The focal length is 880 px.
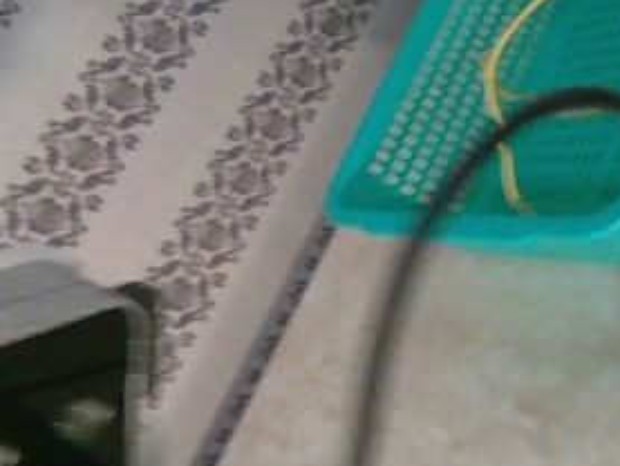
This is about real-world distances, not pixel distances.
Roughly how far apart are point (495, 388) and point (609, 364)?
8.0cm

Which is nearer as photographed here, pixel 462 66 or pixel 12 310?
pixel 12 310

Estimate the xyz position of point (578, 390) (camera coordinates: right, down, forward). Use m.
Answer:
(0.152, 0.089, 0.485)

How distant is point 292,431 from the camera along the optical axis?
674 mm

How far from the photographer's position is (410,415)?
581 mm

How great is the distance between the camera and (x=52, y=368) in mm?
145

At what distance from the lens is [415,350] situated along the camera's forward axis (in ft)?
2.012

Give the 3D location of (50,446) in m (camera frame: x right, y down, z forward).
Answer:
(-0.042, 0.035, 0.150)

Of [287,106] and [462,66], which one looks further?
[287,106]

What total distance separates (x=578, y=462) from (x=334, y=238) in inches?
14.00

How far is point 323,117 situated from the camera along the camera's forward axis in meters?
0.856

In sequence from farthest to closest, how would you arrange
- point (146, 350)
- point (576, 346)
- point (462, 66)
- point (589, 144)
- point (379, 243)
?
1. point (379, 243)
2. point (462, 66)
3. point (589, 144)
4. point (576, 346)
5. point (146, 350)

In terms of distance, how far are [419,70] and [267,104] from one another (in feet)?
0.770

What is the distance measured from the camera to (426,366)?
0.595 m

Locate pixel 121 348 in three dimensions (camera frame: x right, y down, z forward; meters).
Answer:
(-0.032, 0.020, 0.155)

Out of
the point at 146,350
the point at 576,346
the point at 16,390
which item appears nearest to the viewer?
the point at 16,390

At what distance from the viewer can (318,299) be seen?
2.437 feet

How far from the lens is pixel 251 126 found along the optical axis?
2.678 feet

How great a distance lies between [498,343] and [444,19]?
0.239 meters

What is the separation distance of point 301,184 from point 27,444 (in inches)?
27.79

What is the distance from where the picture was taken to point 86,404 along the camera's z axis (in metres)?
0.153

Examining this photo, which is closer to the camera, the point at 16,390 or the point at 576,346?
the point at 16,390

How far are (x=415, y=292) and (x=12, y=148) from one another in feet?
1.090
